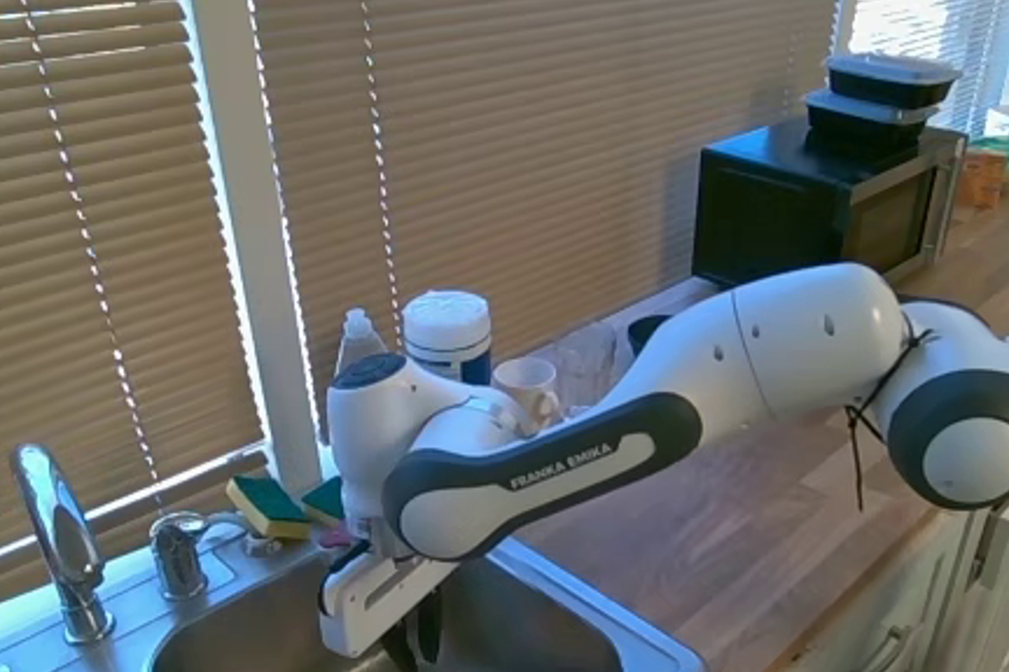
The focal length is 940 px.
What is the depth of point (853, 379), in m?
0.704
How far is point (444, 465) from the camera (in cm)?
72.2
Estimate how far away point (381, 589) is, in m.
0.875
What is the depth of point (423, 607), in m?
0.949
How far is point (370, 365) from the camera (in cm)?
82.3
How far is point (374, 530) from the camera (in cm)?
84.7
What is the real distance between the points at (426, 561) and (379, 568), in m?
0.070
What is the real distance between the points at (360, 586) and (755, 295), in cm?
42.8
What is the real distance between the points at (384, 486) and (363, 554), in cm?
7.5
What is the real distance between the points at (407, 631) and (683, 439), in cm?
38.6
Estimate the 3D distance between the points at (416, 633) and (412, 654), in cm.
3.3
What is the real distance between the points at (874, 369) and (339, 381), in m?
0.437
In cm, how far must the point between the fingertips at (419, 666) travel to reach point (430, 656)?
1.6
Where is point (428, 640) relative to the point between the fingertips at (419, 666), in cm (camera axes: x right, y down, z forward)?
1.1, -3.0, -1.1
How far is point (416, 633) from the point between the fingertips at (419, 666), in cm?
3.6
